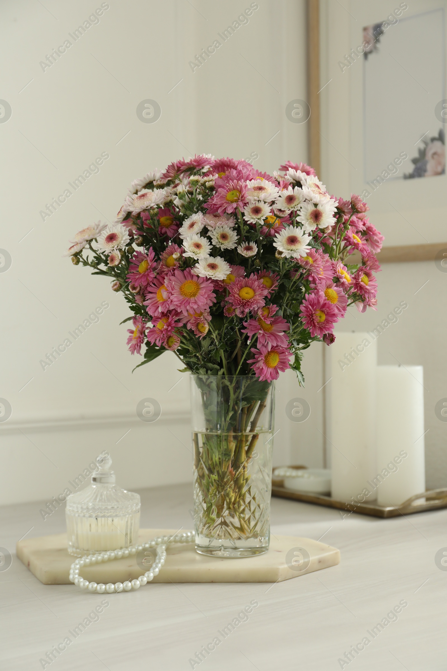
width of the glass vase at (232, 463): 9 cm
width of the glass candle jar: 9 cm
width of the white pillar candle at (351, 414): 8 cm
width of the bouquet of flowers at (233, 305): 37 cm
